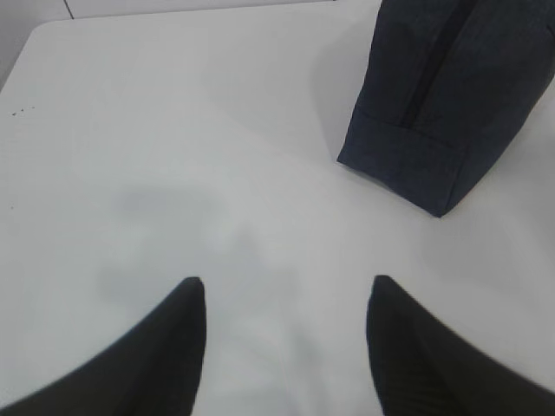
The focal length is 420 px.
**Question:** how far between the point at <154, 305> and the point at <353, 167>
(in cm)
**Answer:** ~18.5 cm.

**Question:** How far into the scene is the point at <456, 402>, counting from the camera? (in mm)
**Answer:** ~65 mm.

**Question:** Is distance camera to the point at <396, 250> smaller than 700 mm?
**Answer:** Yep.

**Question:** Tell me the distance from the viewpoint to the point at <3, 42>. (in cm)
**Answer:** ~51.6 cm.

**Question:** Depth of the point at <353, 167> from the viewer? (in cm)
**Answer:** ~34.8 cm.

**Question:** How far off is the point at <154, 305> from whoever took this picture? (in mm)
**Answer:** ~295 mm.

